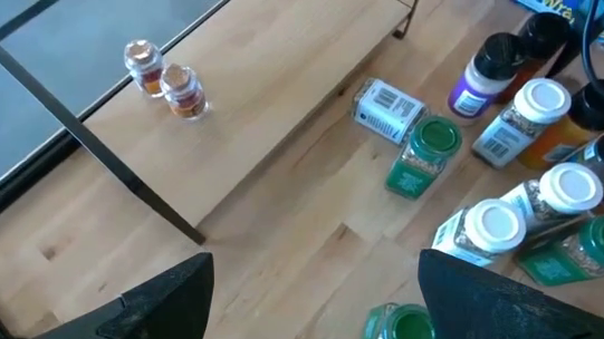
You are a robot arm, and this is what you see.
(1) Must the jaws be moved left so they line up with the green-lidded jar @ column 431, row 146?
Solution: no
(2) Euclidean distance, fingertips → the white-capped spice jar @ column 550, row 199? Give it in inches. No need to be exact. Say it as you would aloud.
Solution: twelve inches
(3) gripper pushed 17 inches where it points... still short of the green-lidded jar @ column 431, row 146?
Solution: no
